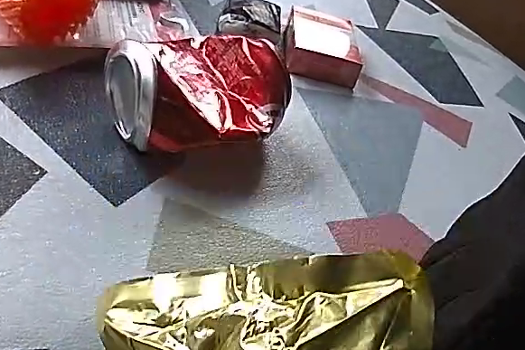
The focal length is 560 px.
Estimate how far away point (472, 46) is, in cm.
61.0
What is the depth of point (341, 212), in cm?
31.8
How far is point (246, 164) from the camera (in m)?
0.321
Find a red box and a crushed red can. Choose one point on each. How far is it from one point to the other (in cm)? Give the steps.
Red box: at (319, 42), depth ≈ 41.6 cm
Crushed red can: at (224, 87), depth ≈ 30.1 cm
Gap across the image ≈ 9.3 cm
Depth gap = 41.6 - 30.1 = 11.5 cm
Total distance = √(gap across the image² + depth gap²) = √(9.3² + 11.5²) = 14.8 cm
